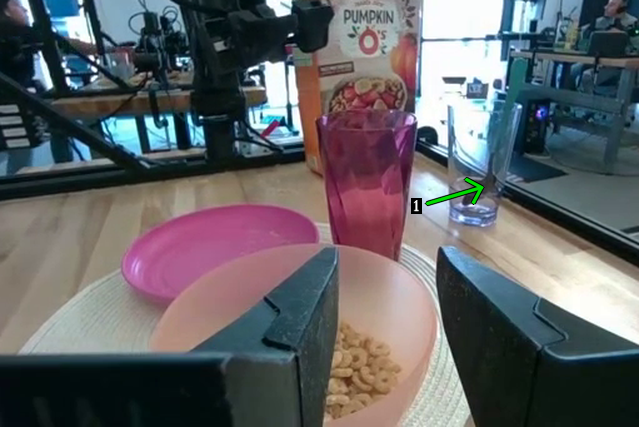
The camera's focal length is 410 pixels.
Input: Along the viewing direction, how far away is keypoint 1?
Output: 48.6cm
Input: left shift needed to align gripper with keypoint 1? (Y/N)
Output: N
